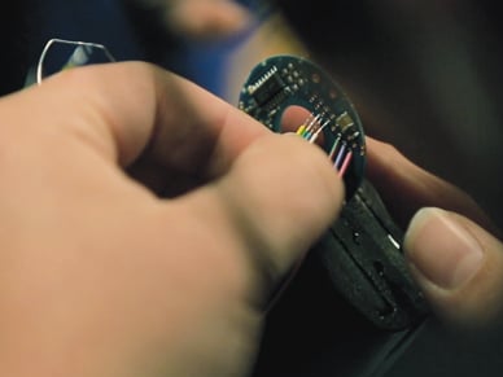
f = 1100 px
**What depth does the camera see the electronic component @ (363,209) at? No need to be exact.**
Relative to the camera, the electronic component @ (363,209) sits at a depth of 9 inches.

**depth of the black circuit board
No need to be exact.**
The camera sees the black circuit board at a depth of 9 inches.

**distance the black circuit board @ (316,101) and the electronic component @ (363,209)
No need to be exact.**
The direct distance between the black circuit board @ (316,101) and the electronic component @ (363,209) works out to 1 inch.

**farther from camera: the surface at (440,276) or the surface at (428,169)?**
In terms of distance to the camera, between the surface at (440,276) and the surface at (428,169) the larger belongs to the surface at (428,169).

